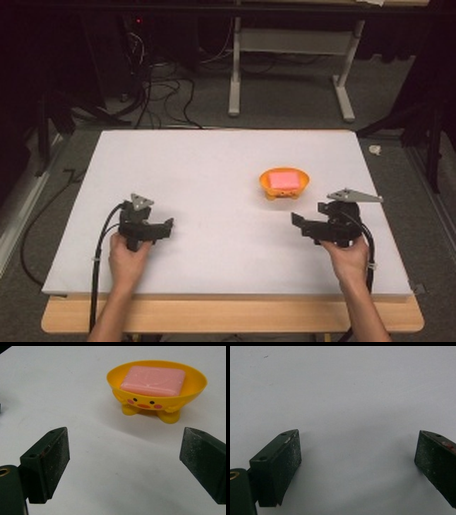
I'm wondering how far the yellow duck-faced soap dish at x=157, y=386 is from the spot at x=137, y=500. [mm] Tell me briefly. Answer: Straight line: 136 mm.
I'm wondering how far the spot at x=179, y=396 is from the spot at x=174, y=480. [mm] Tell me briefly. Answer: Straight line: 94 mm.
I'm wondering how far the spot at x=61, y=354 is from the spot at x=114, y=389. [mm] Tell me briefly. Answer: Straight line: 294 mm.
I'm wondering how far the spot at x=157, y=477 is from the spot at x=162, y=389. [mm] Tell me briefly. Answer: Straight line: 105 mm.
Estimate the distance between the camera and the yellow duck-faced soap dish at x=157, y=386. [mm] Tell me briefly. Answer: It's roughly 189 mm from the lens.
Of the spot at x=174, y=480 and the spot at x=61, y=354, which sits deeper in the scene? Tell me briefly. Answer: That would be the spot at x=61, y=354.
